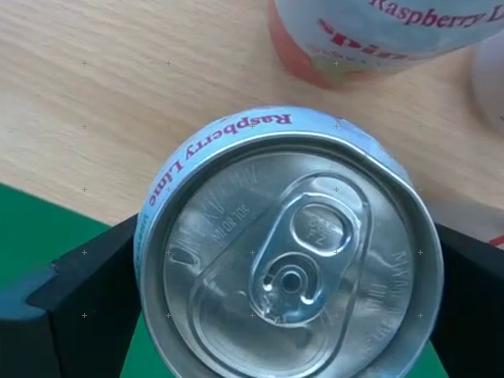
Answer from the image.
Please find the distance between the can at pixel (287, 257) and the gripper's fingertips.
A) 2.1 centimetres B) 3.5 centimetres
B
